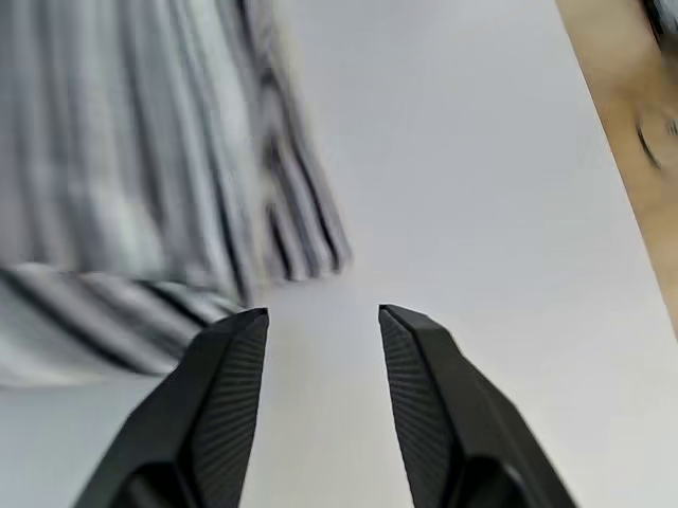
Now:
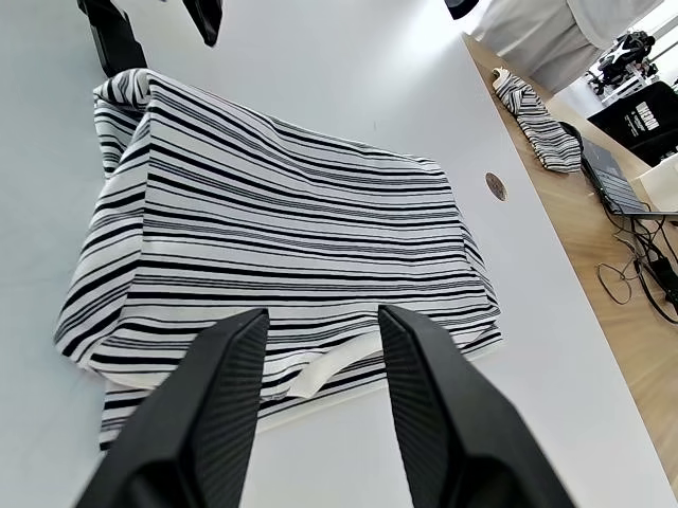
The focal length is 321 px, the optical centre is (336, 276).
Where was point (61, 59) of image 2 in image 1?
out of view
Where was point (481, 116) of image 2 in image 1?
out of view
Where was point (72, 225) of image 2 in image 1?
out of view
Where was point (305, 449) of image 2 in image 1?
out of view
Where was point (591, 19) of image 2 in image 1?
out of view
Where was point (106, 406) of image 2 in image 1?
out of view
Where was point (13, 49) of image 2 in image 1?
out of view
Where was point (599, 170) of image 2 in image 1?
out of view
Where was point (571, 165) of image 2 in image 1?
out of view
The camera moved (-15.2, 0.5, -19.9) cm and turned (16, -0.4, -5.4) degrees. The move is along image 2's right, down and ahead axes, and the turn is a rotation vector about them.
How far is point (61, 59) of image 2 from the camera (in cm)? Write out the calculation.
Same point in image 1: out of view, so can't triangulate
Estimated depth ≈ 20.5 cm
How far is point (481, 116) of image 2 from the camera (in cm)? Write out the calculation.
Same point in image 1: out of view, so can't triangulate
Estimated depth ≈ 51.4 cm
